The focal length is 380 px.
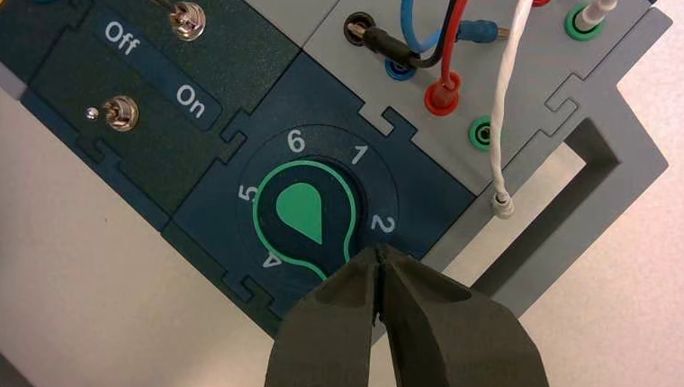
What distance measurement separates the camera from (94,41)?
7.18 inches

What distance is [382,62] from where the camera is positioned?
0.160 meters

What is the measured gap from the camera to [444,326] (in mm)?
77

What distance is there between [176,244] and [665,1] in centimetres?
29.9

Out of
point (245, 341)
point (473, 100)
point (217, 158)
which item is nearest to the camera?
point (473, 100)

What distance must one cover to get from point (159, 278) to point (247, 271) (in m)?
0.142

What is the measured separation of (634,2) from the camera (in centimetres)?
14.1

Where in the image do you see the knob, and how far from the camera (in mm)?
(304, 213), 151 mm

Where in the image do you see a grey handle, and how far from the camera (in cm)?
(606, 168), 15.2 cm

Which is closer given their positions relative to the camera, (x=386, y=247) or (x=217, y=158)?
(x=386, y=247)

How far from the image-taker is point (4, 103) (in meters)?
0.293

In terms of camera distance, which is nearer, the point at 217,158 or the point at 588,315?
the point at 217,158

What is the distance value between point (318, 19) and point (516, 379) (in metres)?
0.150

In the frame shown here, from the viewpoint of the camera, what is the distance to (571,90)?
14.7 cm

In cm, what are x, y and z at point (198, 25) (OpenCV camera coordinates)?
(-6.4, -7.5, 17.2)

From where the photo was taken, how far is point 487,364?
0.070 meters

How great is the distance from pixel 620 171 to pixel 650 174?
0.036ft

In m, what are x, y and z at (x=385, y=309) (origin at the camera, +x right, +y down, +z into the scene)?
(0.014, 0.037, 0.123)

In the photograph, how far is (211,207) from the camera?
0.583 feet
